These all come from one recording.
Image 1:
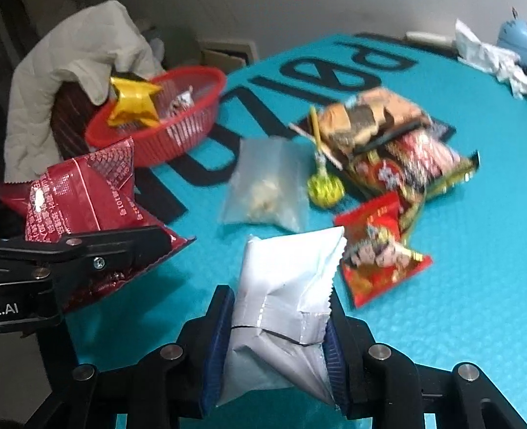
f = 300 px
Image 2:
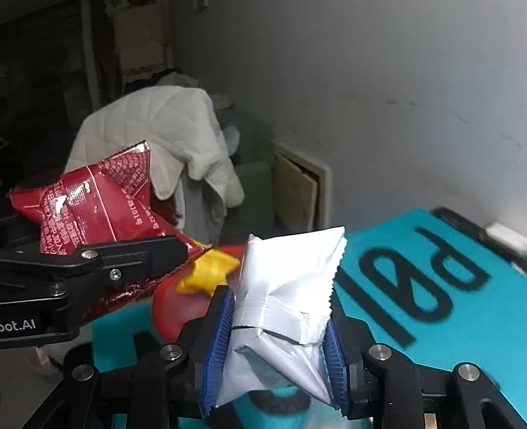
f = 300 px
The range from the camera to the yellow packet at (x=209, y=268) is 35.6 centimetres.
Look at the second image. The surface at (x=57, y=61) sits 246.6 centimetres from the camera.
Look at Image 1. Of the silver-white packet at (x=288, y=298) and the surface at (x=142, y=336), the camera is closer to the silver-white packet at (x=288, y=298).
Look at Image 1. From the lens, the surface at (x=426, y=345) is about 14.4 centimetres away.
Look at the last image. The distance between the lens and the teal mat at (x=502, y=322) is 29.5 centimetres.
